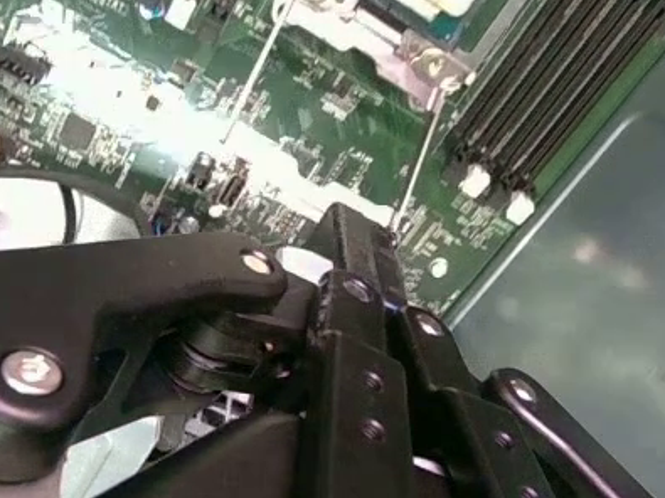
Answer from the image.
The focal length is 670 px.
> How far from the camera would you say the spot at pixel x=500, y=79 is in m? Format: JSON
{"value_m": 0.239}
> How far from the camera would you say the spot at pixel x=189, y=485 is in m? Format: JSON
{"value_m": 0.069}
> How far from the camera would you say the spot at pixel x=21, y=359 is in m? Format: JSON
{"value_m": 0.068}
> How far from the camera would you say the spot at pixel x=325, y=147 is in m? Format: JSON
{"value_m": 0.250}
